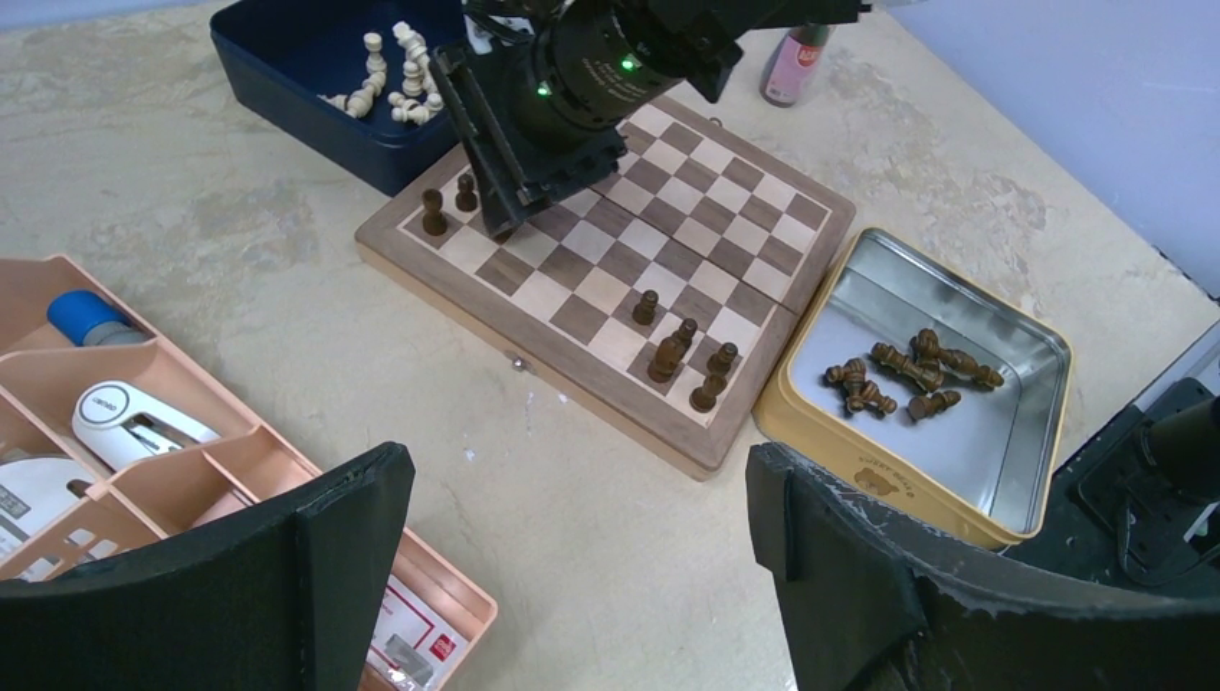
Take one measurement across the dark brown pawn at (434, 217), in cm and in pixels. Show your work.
True size: about 3.2 cm
Edge pixels: (433, 189), (435, 235)
Size in the image = sqrt((435 - 433)^2 + (235 - 189)^2) = 46 px
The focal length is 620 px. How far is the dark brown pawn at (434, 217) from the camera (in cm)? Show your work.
Distance from the camera = focal length * true size / size in the image = 620 * 3.2 / 46 = 43.1 cm
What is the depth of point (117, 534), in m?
0.274
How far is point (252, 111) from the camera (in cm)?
47.9
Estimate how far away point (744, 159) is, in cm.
53.1
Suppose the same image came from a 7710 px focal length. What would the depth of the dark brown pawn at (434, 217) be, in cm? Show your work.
Distance from the camera = focal length * true size / size in the image = 7710 * 3.2 / 46 = 536.3 cm
